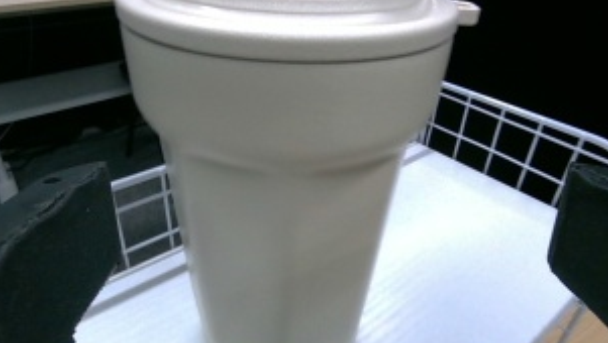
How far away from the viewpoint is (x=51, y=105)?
69.20 inches

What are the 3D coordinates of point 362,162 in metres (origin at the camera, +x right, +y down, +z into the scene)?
(0.015, -0.002, 0.113)

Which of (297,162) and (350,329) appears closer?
(297,162)

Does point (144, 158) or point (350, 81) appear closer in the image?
point (350, 81)

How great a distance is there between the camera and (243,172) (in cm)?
11.2

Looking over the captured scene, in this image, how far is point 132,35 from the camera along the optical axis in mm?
104

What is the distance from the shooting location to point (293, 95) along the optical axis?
9.6 centimetres

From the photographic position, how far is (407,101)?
0.106 meters

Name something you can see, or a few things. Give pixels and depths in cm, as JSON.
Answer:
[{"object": "tumbler", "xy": [289, 178], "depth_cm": 11.1}]

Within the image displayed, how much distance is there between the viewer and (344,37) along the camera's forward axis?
9.1 cm

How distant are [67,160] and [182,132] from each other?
2.089 m

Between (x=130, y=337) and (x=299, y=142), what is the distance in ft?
0.454

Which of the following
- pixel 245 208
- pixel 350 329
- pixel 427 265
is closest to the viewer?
pixel 245 208

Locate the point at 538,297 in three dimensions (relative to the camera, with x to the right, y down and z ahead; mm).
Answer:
(117, 63, 215)

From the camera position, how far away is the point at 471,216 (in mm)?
271

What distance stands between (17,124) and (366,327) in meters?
2.181

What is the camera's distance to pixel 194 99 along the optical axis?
10.2cm
